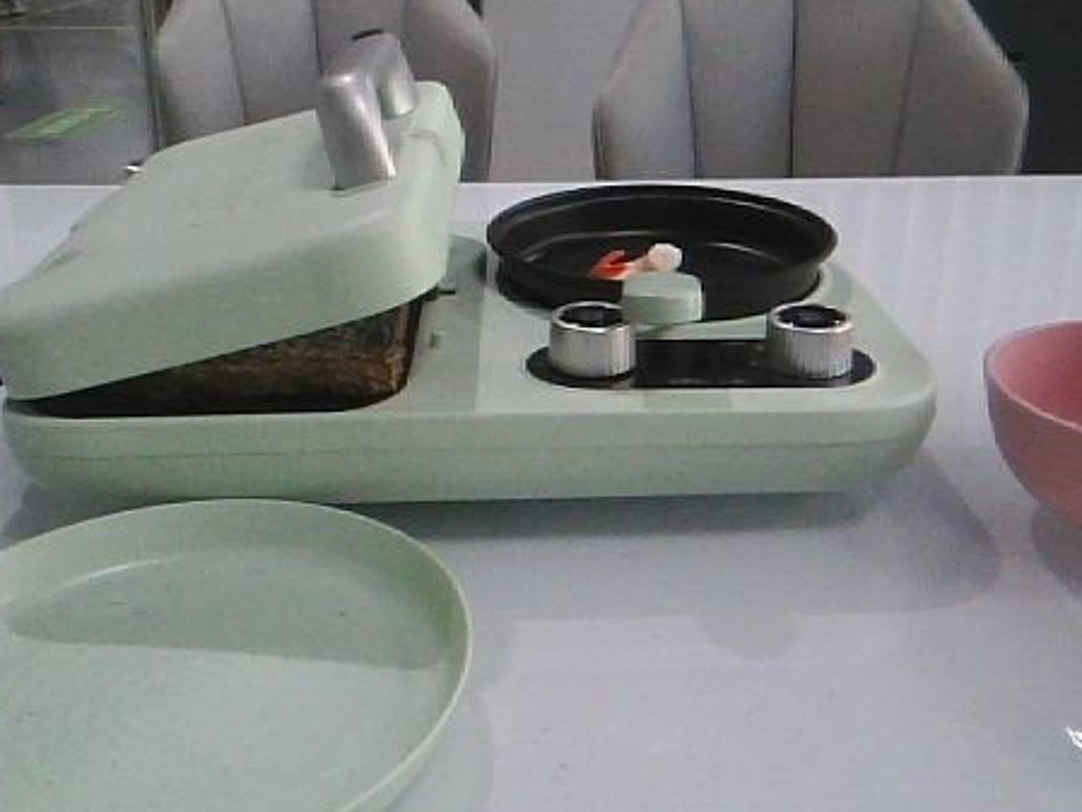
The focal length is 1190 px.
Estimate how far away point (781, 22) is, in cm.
142.4
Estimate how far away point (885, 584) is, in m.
0.43
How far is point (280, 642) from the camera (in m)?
0.39
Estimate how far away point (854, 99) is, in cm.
139.0
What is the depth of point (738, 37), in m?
1.40
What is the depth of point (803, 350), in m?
0.44
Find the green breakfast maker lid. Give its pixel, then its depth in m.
(251, 244), 0.406 m
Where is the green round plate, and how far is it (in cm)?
(162, 712), 35.3 cm
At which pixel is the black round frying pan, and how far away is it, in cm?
(753, 254), 61.2 cm
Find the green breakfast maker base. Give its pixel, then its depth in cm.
(485, 415), 42.7 cm
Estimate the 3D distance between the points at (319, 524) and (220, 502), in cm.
3.8
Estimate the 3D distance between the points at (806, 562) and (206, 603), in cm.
21.8
